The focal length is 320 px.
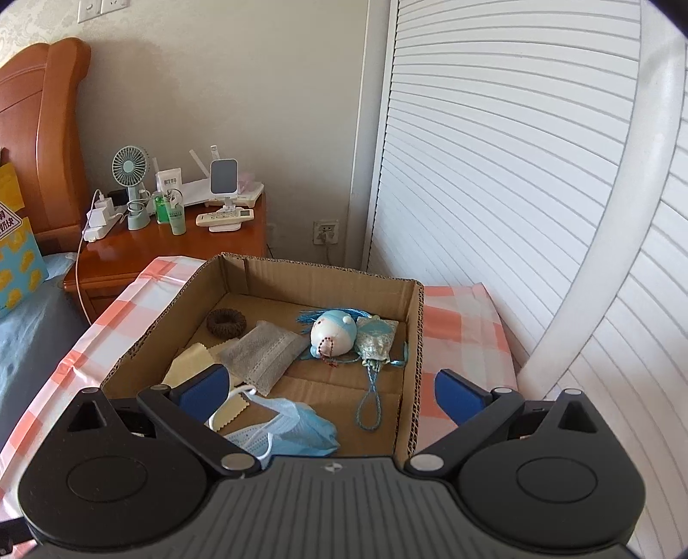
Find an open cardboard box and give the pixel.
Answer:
[411,379]

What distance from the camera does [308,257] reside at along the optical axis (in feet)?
3.672

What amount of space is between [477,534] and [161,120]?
39.50 inches

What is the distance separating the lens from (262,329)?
1.092 ft

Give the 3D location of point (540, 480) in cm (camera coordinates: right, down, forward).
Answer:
(4.0, 3.6, 4.4)

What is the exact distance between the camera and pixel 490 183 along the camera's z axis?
0.426m

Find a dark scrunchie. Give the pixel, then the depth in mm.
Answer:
[226, 321], 363 mm

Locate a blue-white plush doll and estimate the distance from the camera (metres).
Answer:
(336, 333), 0.309 metres

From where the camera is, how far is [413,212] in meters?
0.709

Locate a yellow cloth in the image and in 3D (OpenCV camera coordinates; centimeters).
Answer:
[189,366], at (-13.3, 6.6, 27.4)

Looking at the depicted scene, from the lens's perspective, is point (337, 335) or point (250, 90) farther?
point (250, 90)

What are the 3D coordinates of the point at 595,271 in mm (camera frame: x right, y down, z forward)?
(247, -22, 224)

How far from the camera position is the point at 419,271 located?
2.313 ft

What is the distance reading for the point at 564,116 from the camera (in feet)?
0.830

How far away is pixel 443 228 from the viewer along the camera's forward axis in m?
0.587

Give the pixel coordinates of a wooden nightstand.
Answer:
(172,250)

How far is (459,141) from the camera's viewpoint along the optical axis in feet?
1.581

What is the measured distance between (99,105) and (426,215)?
954 mm

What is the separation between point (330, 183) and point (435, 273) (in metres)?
0.494

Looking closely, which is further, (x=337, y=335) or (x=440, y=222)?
(x=440, y=222)

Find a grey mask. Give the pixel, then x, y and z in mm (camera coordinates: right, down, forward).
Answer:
(262,355), at (-68, 60, 310)

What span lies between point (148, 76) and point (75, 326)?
0.687m

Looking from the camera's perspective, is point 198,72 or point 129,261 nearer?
point 129,261
